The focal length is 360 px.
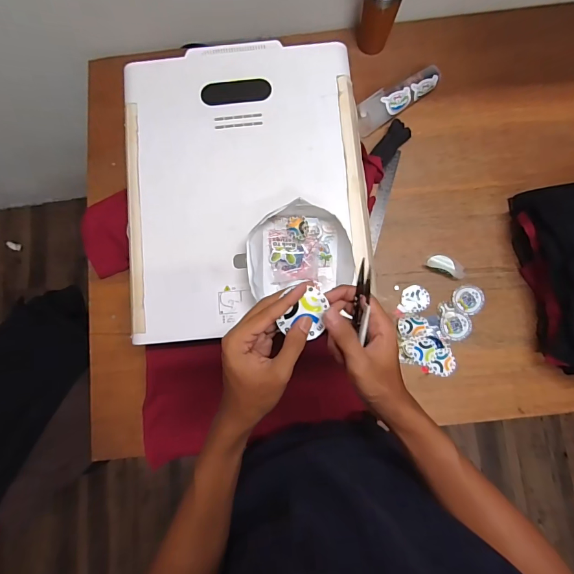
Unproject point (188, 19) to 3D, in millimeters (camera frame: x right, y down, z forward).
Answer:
(-242, -662, 890)

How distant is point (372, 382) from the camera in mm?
355

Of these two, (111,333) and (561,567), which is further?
(111,333)

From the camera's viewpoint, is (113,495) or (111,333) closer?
(111,333)

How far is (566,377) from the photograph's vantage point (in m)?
0.70

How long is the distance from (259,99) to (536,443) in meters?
1.60

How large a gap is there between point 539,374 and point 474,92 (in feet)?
2.03

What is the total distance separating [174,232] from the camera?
599 millimetres

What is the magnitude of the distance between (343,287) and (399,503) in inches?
8.74

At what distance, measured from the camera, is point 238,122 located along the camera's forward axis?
24.57 inches

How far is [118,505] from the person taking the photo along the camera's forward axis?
138.1cm

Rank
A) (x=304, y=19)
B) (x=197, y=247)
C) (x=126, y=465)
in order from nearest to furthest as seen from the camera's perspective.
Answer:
(x=197, y=247)
(x=304, y=19)
(x=126, y=465)

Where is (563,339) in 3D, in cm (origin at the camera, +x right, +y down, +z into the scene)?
(49.5, 9.4, 64.4)

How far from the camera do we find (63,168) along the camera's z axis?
1.71 m

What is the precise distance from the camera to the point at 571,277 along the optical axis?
2.048 feet

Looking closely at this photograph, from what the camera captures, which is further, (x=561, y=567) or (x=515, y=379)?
(x=515, y=379)

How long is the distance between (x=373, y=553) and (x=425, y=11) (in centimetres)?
105.4

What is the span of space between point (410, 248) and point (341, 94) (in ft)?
1.09

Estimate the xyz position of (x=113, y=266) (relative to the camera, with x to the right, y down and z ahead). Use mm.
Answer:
(-366, -43, 758)

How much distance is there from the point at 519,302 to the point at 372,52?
0.64m

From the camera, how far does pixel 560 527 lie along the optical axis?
138.2cm

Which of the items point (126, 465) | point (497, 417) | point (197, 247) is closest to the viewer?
point (197, 247)

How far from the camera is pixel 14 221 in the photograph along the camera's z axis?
1.63 meters
